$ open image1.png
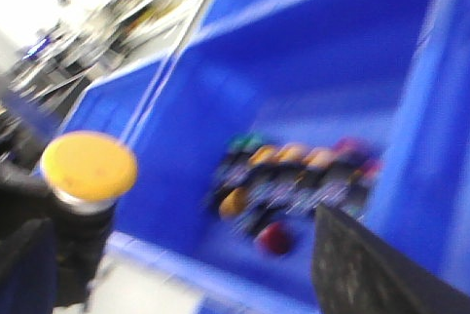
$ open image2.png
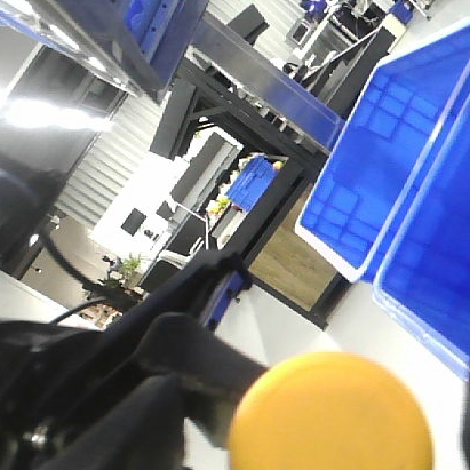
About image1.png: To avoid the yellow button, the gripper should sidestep right.
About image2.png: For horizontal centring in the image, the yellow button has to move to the left.
